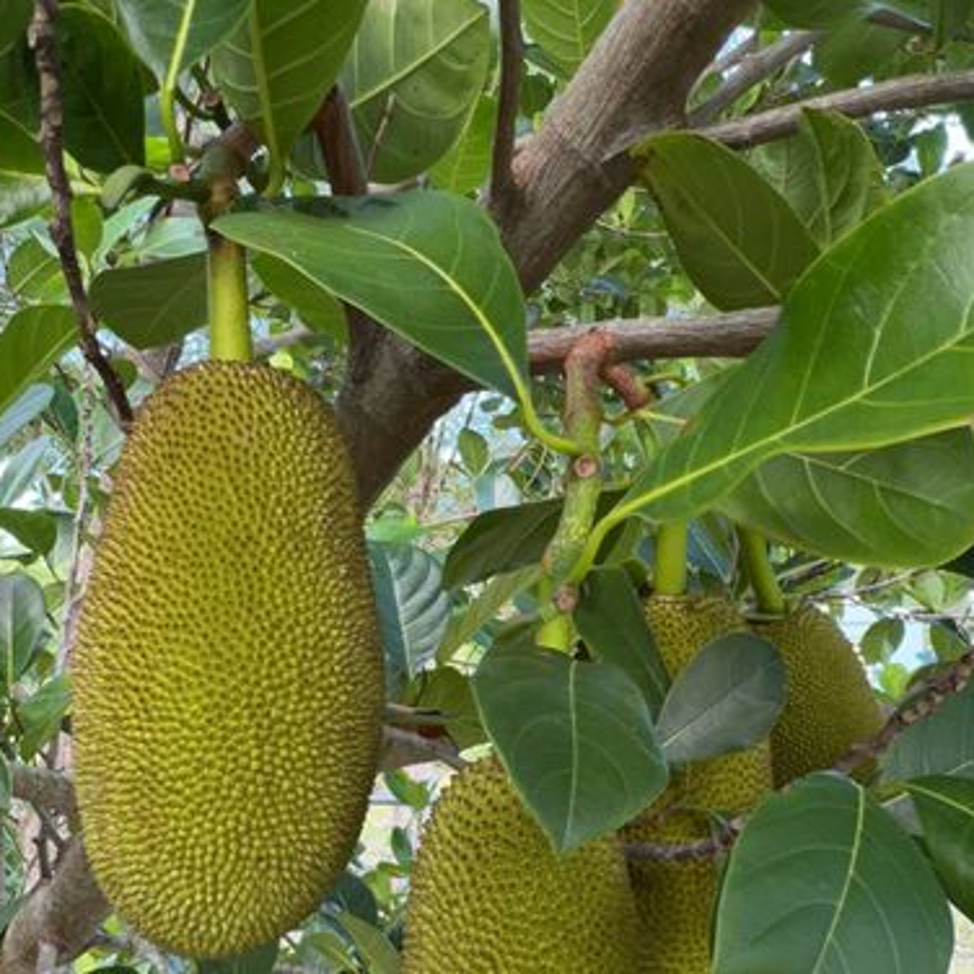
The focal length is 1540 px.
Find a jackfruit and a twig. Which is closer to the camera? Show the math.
Jackfruit: pixel (229, 664), depth ≈ 77.5 cm
Twig: pixel (50, 68), depth ≈ 67.8 cm
Depths: 67.8 < 77.5
Closer: twig
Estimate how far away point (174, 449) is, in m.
0.791
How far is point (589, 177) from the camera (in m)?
0.814
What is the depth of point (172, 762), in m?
0.778
